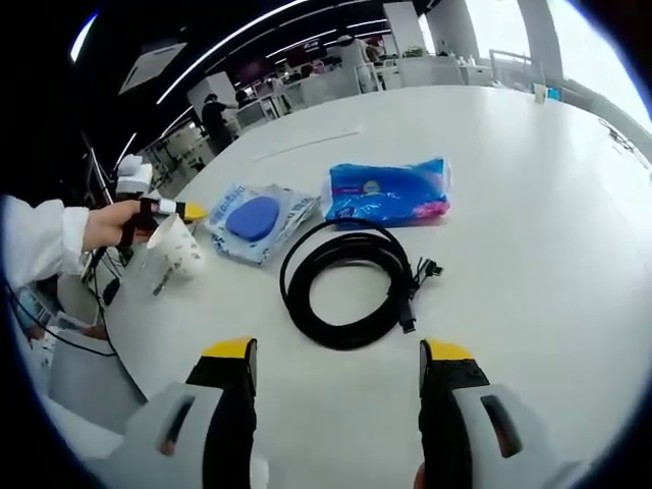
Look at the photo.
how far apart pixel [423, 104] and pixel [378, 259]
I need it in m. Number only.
0.558
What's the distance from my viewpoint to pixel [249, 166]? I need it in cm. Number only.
50.8
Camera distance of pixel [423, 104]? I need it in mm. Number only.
477
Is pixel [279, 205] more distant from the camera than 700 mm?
no
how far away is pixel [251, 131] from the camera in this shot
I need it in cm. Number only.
97.5
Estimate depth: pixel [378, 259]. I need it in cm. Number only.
18.0
